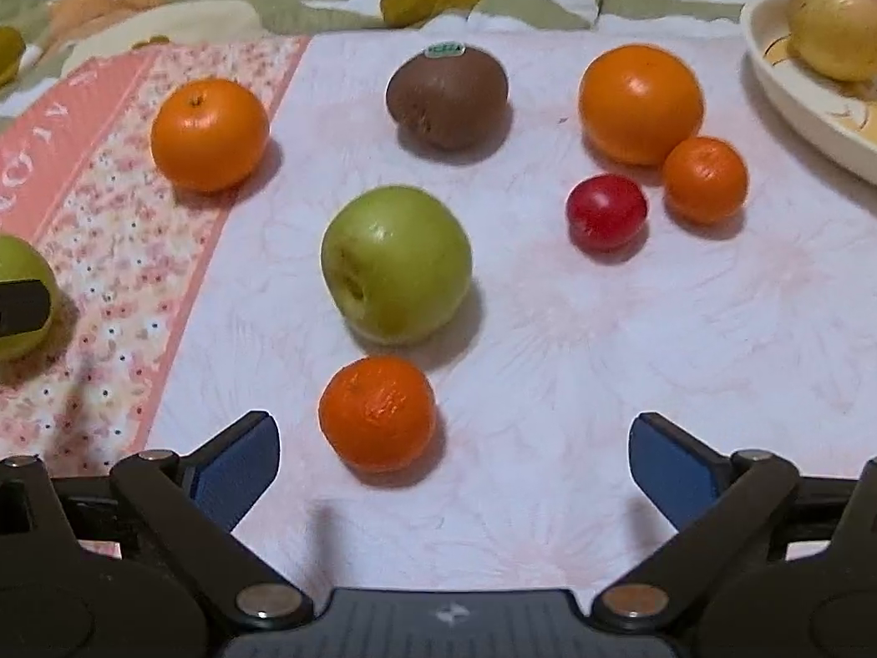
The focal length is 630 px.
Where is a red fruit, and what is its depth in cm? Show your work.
Pixel: (605, 209)
Edges: (600, 174), (614, 248)
Size in the image = sqrt((614 - 600)**2 + (248 - 174)**2) = 75 px
Physical size ~ 3.0 cm
Depth = focal length * physical size / size in the image = 630 * 3.0 / 75 = 25.2 cm
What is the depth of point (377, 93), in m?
0.328
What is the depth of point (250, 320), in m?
0.236
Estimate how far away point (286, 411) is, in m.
0.210
